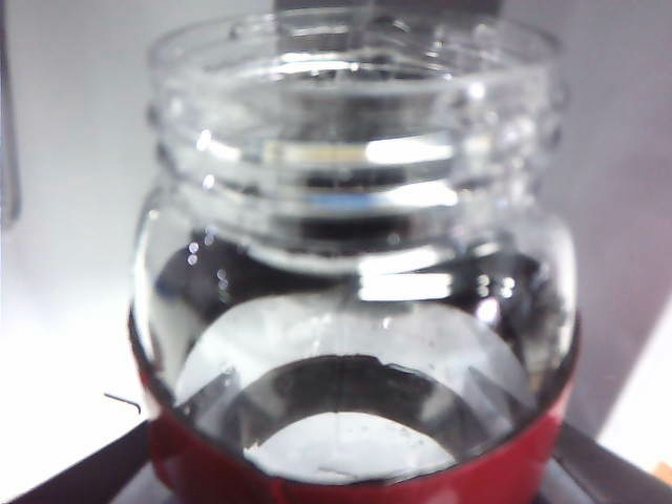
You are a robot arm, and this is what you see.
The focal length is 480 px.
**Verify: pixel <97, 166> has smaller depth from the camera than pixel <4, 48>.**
no

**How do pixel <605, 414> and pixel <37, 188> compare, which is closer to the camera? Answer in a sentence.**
From the camera's viewpoint, the closer of pixel <605, 414> and pixel <37, 188> is pixel <37, 188>.

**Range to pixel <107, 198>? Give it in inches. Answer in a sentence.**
The distance between the camera and pixel <107, 198> comes out to 9.9 inches.

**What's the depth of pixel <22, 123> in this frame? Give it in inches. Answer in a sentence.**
The distance from the camera to pixel <22, 123> is 8.8 inches.

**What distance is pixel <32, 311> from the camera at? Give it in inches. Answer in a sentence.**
From where the picture was taken, pixel <32, 311> is about 8.9 inches away.

